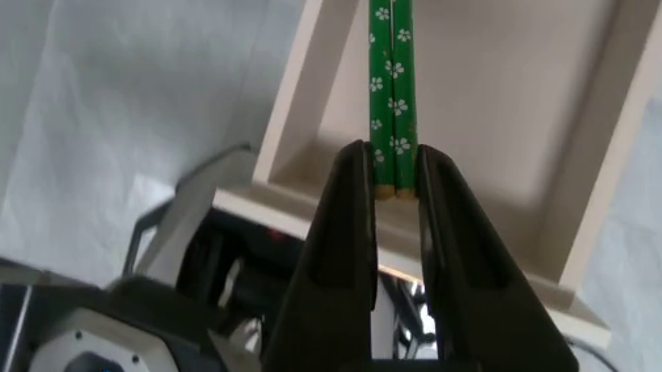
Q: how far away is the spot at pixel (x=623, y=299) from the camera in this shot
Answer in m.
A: 0.892m
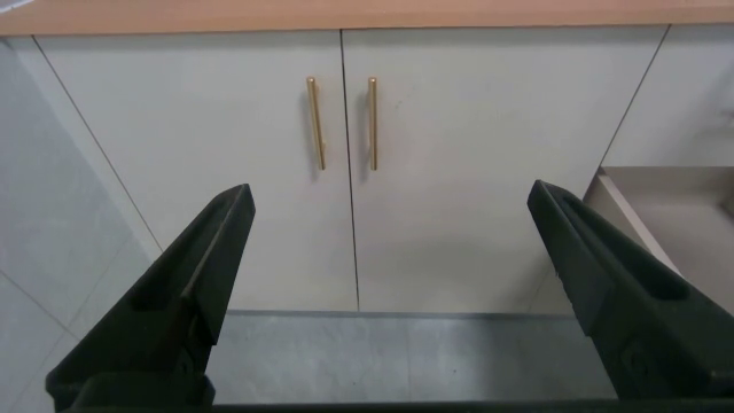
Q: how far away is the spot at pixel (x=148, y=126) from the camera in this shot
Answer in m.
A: 0.580m
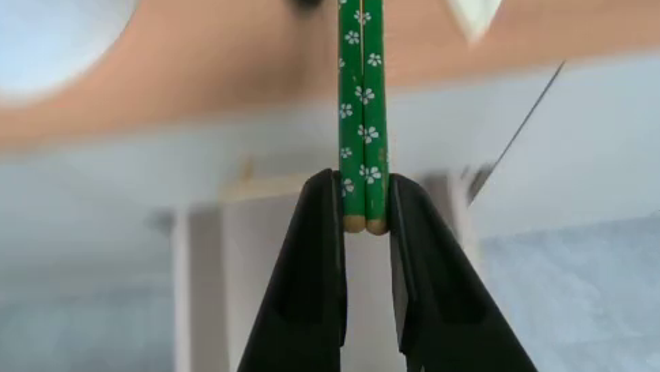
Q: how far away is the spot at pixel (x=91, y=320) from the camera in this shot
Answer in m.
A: 1.102m
